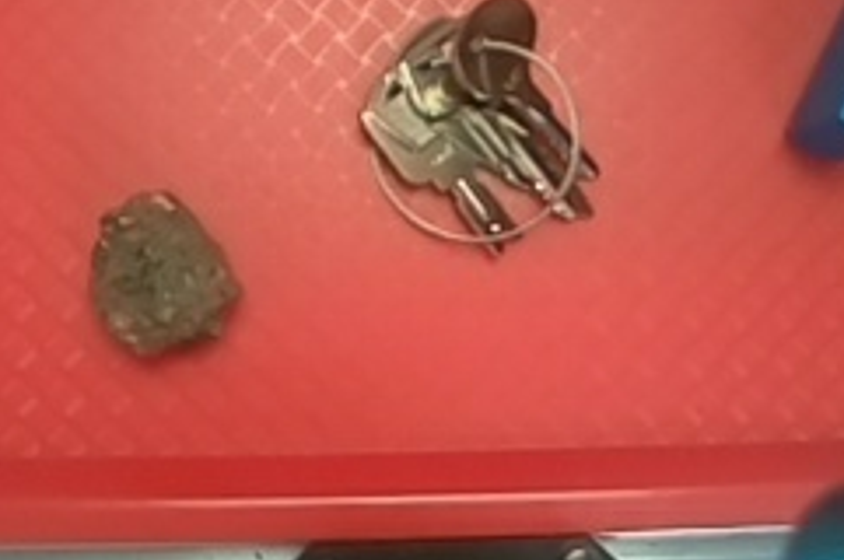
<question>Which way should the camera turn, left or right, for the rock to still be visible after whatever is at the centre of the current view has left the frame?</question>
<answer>left</answer>
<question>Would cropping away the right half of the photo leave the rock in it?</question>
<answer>yes</answer>
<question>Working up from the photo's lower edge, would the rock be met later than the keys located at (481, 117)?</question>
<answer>no</answer>
